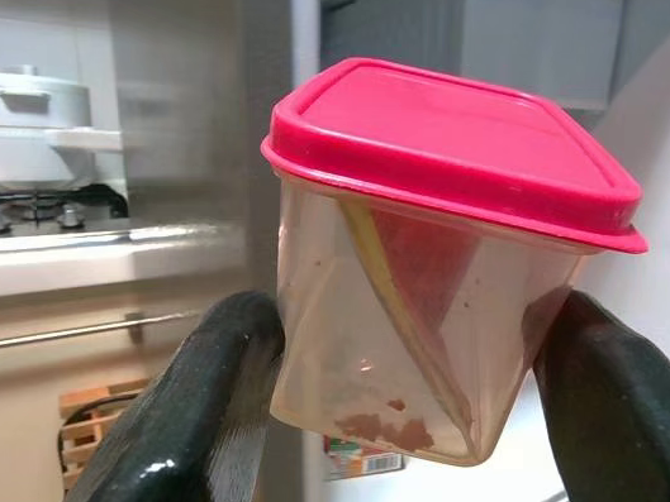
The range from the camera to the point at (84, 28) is 96.2 cm.
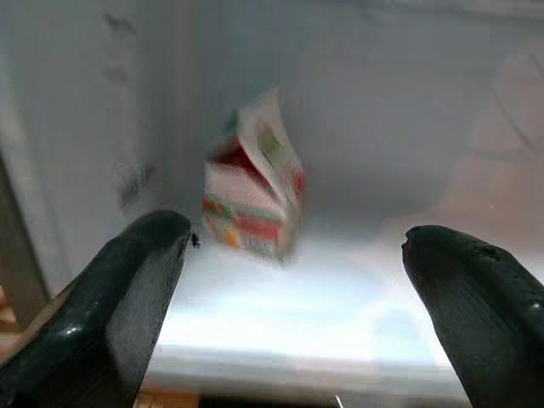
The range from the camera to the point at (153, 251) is 7.4 cm.
